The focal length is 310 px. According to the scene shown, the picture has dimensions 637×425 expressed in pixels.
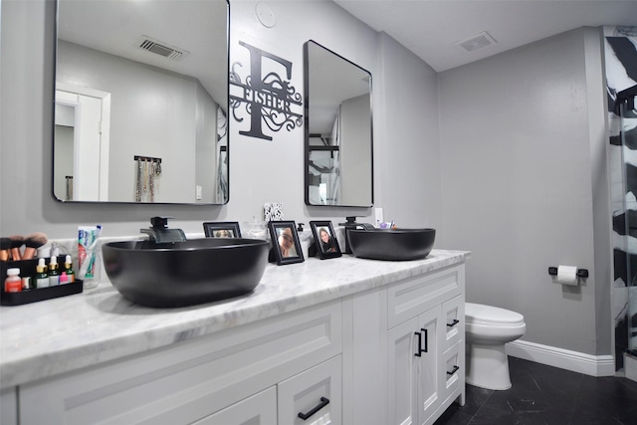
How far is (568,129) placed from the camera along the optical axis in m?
2.29

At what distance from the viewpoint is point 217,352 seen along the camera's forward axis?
71cm

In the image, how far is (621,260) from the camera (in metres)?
2.12

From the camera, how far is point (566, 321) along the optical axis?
227 centimetres

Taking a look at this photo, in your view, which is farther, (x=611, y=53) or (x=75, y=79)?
(x=611, y=53)

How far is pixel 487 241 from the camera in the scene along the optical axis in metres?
2.64

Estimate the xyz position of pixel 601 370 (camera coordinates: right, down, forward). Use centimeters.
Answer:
(193, 108, 213)

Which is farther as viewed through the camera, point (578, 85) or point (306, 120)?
point (578, 85)

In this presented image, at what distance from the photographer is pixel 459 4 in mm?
1980

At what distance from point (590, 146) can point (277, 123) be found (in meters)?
2.20

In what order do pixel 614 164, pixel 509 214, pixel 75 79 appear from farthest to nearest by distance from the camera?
pixel 509 214 → pixel 614 164 → pixel 75 79

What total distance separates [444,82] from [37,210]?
10.2 feet

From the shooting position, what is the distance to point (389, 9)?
2014mm

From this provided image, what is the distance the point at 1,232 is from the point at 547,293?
3.04 metres

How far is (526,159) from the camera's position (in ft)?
8.09

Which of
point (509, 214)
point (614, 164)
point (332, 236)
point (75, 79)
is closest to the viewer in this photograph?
point (75, 79)

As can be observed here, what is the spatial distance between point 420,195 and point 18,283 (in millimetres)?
2469

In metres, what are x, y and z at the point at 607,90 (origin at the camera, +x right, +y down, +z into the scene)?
(2.02, -0.85, 2.18)

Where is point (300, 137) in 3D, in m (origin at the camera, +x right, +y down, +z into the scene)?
(-0.10, -0.41, 1.72)

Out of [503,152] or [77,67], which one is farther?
[503,152]

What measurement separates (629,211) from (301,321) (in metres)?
2.47

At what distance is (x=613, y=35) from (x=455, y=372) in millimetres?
2545

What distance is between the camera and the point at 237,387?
0.75m
